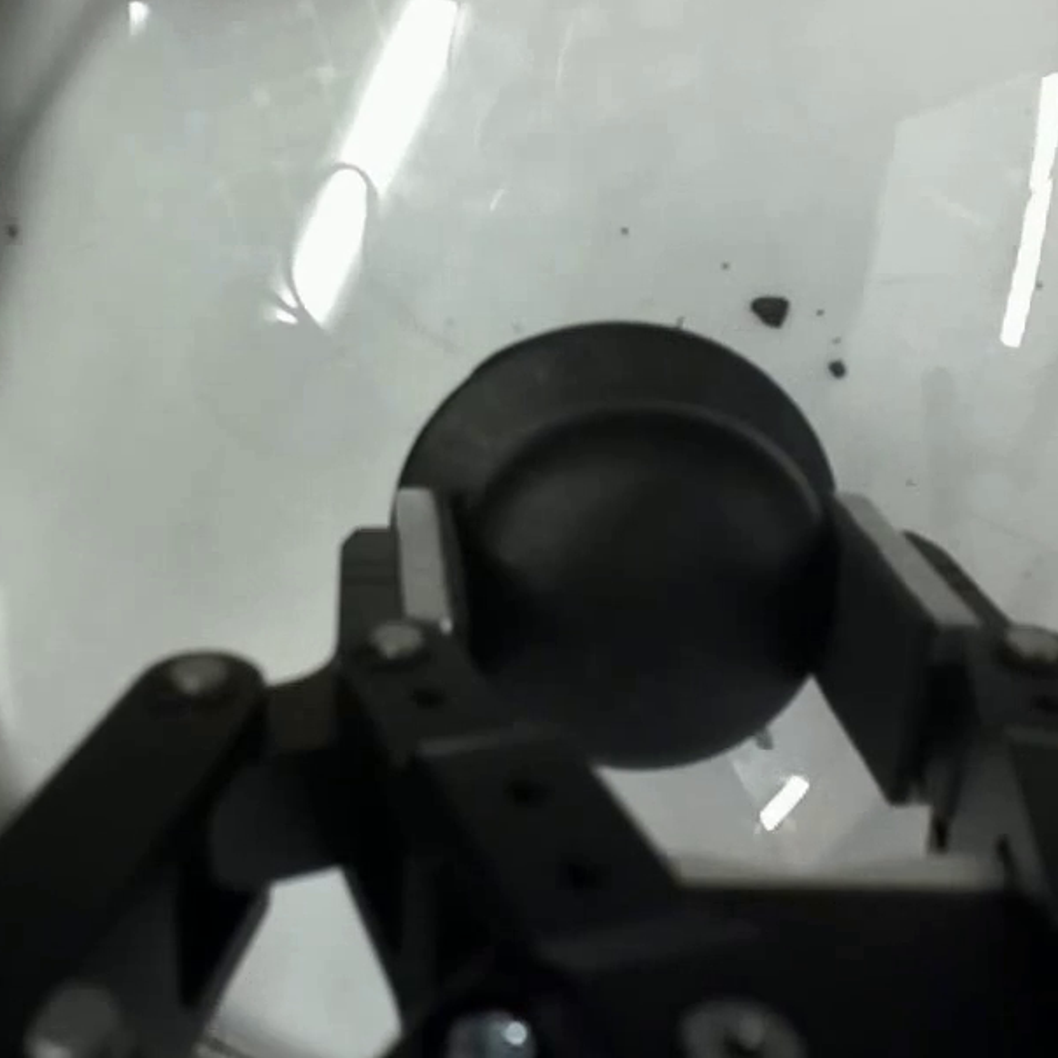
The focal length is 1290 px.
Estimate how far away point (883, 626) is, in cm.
14.2
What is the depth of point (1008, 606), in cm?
20.8
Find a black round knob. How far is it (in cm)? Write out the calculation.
Location: (624, 465)
Opposite edges: (555, 334), (729, 745)
Size in the image = sqrt((729 - 555)**2 + (745 - 334)**2) = 446 px
Real size ~ 5.7 cm
Distance = focal length * real size / size in the image = 1290 * 5.7 / 446 = 16.5 cm
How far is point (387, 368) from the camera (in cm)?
21.8
